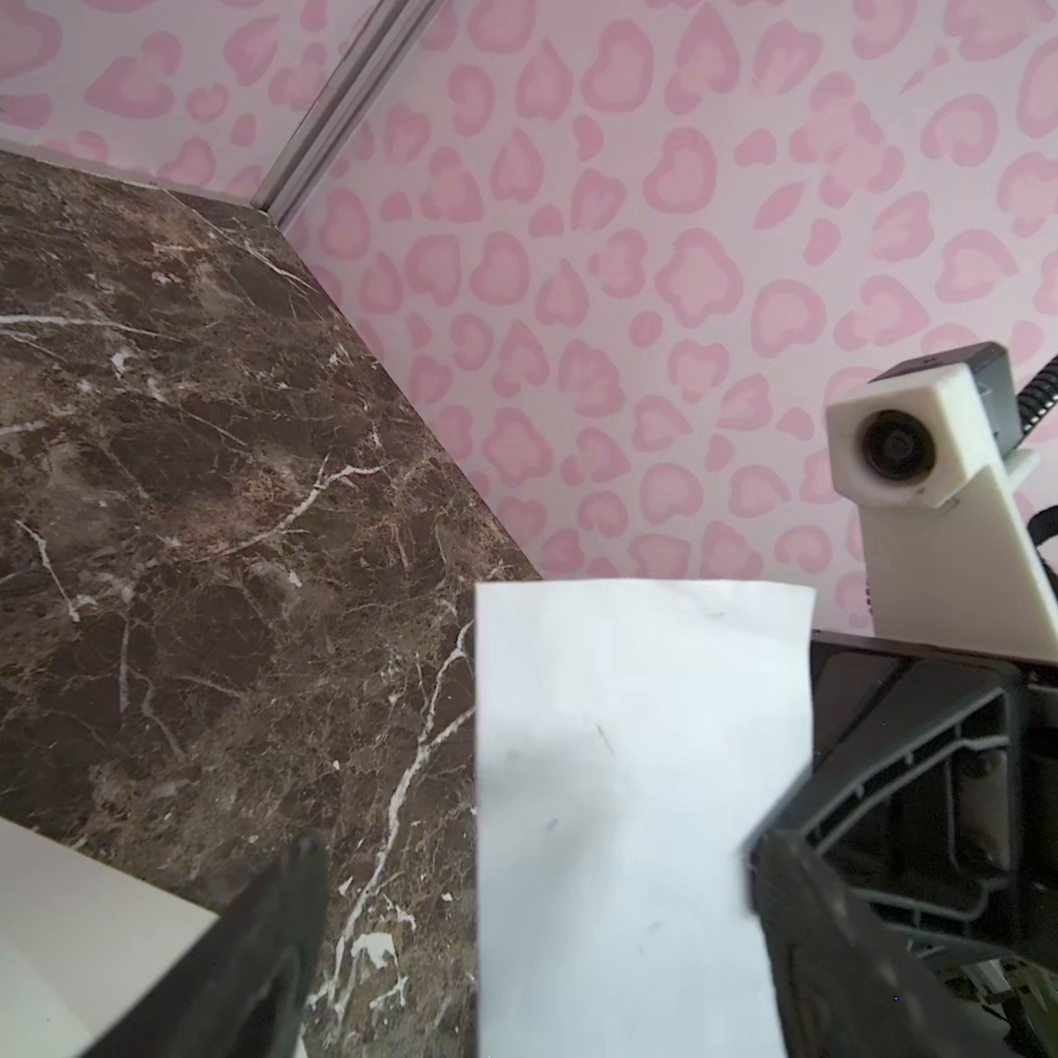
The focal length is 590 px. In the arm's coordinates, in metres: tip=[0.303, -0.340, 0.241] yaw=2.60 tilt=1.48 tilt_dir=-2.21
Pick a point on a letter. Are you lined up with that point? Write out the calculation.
Letter: at (634, 807)
Going straight down, the gripper lands at: (483, 898)
Offset right in the picture ≈ 0.020 m
Offset up in the picture ≈ 0.015 m
Picture right, in the arm's axes = (cos(yaw), sin(yaw)) = (cos(2.60), sin(2.60)) = (-0.857, 0.516)
Picture up, in the arm's axes = (-sin(yaw), cos(yaw)) = (-0.516, -0.857)
Move = offset right · picture right + offset up · picture up = 0.020 · (-0.857, 0.516) + 0.015 · (-0.516, -0.857) = (-0.025, -0.003) m
Goal = tip + move = (0.303, -0.340) + (-0.025, -0.003) = (0.278, -0.343) m
Length of the move = √((-0.025)² + (-0.003)²) = 0.025 m
Lined up (within 0.02 m)? 0.025 ≥ 0.02, so no
